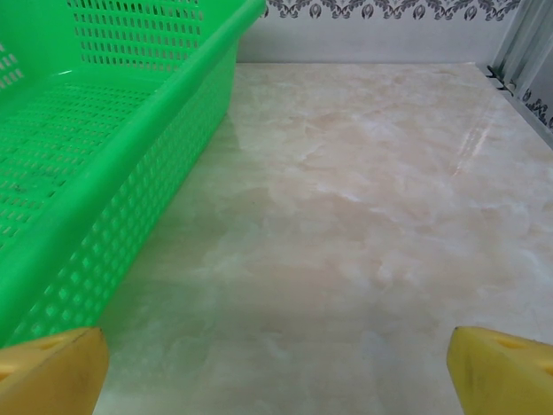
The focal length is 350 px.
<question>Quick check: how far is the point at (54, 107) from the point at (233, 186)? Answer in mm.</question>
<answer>My estimate is 194 millimetres.</answer>
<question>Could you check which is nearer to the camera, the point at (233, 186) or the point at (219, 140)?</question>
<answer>The point at (233, 186) is closer to the camera.</answer>
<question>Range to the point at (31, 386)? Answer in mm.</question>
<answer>About 67 millimetres.</answer>
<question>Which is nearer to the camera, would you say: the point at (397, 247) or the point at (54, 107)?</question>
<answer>I'd say the point at (397, 247).</answer>
